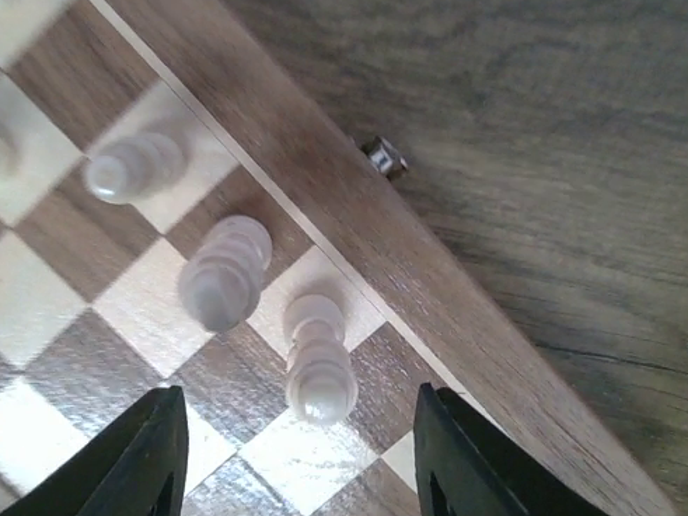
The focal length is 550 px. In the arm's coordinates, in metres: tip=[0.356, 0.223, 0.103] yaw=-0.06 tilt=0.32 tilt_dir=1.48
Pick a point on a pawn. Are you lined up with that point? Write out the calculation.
Pawn: pixel (320, 391)
Going straight down, the gripper lands at: (299, 382)
Error right in the image ≈ 0.004 m
Error up in the image ≈ -0.001 m
Image right, in the arm's axes = (cos(yaw), sin(yaw)) = (cos(-0.06), sin(-0.06)) = (0.998, -0.060)
Image up, in the arm's axes = (-sin(yaw), cos(yaw)) = (0.060, 0.998)
Move = error right * image right + error up * image up = 0.004 * (0.998, -0.060) + (-0.001) * (0.060, 0.998) = (0.004, -0.001) m
Target = tip + move = (0.356, 0.223) + (0.004, -0.001) = (0.360, 0.222) m
Length of the move = sqrt(0.004^2 + (-0.001)^2) = 0.004 m
Lined up (within 0.02 m)? 0.004 < 0.02, so yes
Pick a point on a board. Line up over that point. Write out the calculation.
Board: pixel (16, 314)
Going straight down, the gripper lands at: (299, 382)
Error right in the image ≈ -0.081 m
Error up in the image ≈ 0.001 m
Image right, in the arm's axes = (cos(yaw), sin(yaw)) = (cos(-0.06), sin(-0.06)) = (0.998, -0.060)
Image up, in the arm's axes = (-sin(yaw), cos(yaw)) = (0.060, 0.998)
Move = error right * image right + error up * image up = -0.081 * (0.998, -0.060) + 0.001 * (0.060, 0.998) = (-0.081, 0.006) m
Target = tip + move = (0.356, 0.223) + (-0.081, 0.006) = (0.275, 0.229) m
Length of the move = sqrt((-0.081)^2 + 0.006^2) = 0.081 m
Already lined up (within 0.02 m)? 0.081 >= 0.02, so no
